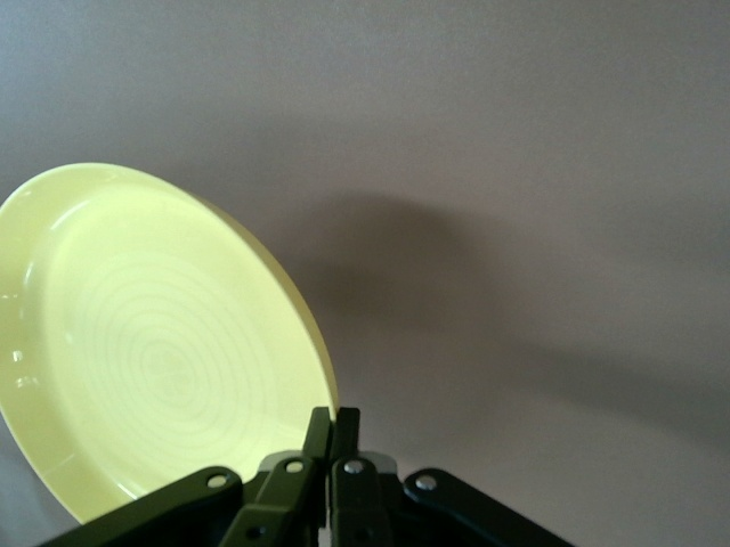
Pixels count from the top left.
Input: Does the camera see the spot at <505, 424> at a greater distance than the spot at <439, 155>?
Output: Yes.
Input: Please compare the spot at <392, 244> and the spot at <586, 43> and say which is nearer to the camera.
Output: The spot at <586, 43>.
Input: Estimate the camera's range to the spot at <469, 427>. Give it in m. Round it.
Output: 0.30 metres.
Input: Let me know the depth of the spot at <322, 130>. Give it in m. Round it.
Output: 0.27 metres.
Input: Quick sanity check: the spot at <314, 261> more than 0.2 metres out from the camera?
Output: Yes.
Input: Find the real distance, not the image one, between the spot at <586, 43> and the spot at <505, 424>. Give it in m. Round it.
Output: 0.22 metres.
